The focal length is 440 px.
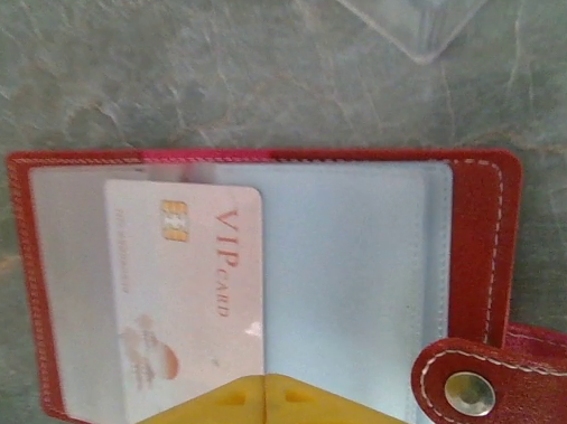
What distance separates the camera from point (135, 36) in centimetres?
13.0

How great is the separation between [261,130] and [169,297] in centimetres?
5.7

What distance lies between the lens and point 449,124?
103 millimetres

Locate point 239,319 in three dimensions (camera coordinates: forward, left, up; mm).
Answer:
(124, 13, -31)

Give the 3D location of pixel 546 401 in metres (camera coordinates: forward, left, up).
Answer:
(0.087, -0.052, -0.038)

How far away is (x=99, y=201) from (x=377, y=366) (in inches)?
3.79

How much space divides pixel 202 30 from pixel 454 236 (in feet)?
0.280

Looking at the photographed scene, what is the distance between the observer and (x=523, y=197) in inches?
3.94

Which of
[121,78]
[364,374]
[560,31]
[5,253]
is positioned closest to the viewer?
[560,31]

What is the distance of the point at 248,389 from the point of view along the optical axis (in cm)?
8.0

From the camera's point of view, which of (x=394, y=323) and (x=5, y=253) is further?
(x=5, y=253)

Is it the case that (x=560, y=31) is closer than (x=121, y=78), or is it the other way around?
(x=560, y=31)

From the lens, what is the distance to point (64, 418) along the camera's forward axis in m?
0.165

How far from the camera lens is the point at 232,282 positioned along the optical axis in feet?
0.400

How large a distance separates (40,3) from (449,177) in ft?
0.451

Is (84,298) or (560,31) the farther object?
(84,298)

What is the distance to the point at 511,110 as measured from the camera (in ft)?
0.321

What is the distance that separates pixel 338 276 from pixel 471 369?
0.036 meters

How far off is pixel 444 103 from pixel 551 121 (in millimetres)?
22

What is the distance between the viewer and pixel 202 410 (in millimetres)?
73

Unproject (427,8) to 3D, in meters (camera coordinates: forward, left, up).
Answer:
(0.100, -0.032, 0.045)

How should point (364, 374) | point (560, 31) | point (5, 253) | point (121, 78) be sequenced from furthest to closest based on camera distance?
point (5, 253), point (121, 78), point (364, 374), point (560, 31)

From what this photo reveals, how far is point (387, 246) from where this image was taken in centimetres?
10.5
